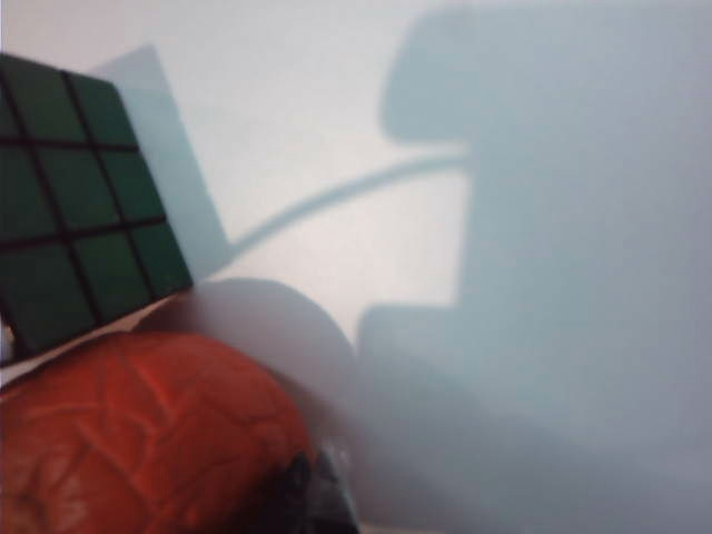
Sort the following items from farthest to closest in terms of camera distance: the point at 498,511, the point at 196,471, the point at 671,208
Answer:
1. the point at 498,511
2. the point at 671,208
3. the point at 196,471

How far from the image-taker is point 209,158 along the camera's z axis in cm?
13.1

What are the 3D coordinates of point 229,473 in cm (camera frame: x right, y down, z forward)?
(-2.4, 3.7, 9.1)

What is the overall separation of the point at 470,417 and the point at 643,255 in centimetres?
5.9

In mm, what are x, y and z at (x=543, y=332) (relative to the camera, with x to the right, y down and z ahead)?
(45, 17, 127)

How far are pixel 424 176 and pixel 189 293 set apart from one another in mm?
71

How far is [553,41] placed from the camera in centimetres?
11.5

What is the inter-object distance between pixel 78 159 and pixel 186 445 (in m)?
0.066

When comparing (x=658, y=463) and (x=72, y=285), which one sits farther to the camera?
(x=658, y=463)

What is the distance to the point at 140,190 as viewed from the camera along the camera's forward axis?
0.420 feet

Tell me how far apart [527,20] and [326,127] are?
0.052 m

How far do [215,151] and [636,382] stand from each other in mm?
121

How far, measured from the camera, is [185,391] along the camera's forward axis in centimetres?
9.5

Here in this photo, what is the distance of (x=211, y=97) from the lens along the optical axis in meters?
0.128

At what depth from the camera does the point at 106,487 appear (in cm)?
8.0

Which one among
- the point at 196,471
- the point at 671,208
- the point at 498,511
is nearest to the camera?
the point at 196,471

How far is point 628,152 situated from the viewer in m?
0.116

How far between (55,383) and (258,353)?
0.183 feet

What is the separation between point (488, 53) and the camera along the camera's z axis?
117mm

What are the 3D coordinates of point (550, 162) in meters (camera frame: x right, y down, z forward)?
(0.044, -0.024, 0.119)

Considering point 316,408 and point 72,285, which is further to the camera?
point 316,408

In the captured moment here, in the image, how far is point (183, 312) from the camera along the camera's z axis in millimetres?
141

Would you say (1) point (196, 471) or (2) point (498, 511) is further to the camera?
(2) point (498, 511)
